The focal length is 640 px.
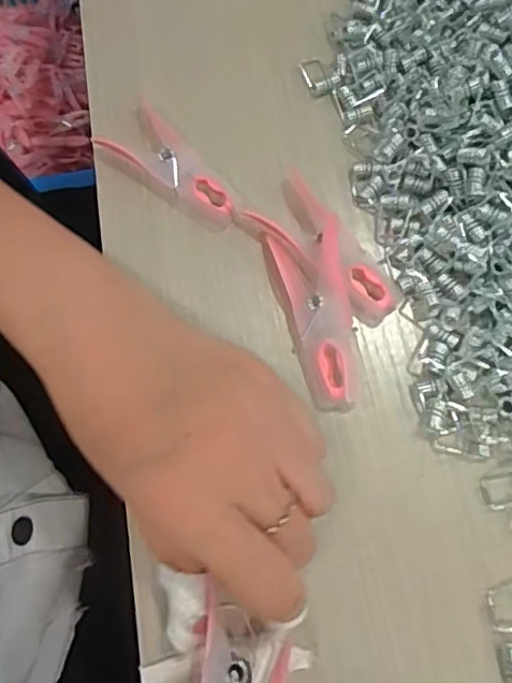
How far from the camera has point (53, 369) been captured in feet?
0.796

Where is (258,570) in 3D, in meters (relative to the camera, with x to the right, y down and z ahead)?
(-0.001, 0.068, 0.218)

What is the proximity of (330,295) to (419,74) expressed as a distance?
13.1cm

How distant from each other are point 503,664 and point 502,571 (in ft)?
0.100

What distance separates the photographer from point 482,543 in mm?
283

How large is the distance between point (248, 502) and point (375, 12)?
0.868ft

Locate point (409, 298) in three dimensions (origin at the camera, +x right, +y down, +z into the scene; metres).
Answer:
(0.068, -0.024, 0.300)

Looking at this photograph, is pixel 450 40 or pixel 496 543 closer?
pixel 496 543

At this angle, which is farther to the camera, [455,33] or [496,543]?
[455,33]

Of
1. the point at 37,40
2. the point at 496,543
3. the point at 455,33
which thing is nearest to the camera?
the point at 496,543

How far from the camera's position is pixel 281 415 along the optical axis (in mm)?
245

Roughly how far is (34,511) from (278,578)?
207 mm

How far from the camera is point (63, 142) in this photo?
83.6cm

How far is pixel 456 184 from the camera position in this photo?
0.980ft

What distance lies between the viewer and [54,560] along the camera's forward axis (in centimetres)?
37.7

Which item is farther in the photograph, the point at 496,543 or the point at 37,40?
the point at 37,40

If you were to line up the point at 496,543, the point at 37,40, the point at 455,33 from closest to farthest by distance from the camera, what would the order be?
1. the point at 496,543
2. the point at 455,33
3. the point at 37,40

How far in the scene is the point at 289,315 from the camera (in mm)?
289

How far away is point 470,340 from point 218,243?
0.119 m

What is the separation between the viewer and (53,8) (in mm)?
916

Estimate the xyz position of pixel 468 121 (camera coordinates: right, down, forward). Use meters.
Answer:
(0.099, -0.107, 0.300)

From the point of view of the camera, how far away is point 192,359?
24.1cm

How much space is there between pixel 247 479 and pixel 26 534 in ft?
0.654
